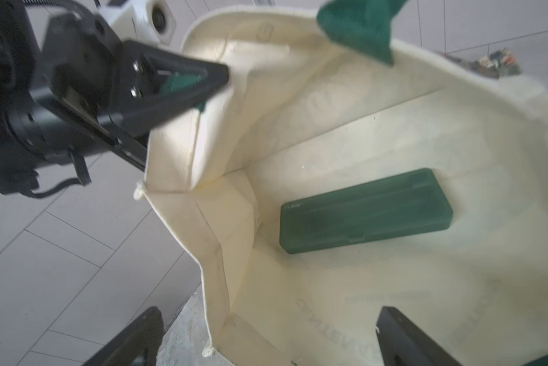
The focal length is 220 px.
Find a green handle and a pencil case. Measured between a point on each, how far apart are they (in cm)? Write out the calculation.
Green handle: pixel (182, 81), depth ≈ 16.3 cm
Pencil case: pixel (366, 210), depth ≈ 24.9 cm
Offset in the image plane ≈ 19.7 cm
Depth offset = 24.9 - 16.3 = 8.6 cm
Straight-line distance = √(offset in the image plane² + depth offset²) = √(19.7² + 8.6²) = 21.5 cm
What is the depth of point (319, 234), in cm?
26.4
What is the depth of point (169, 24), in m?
0.210
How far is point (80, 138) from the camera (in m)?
0.168
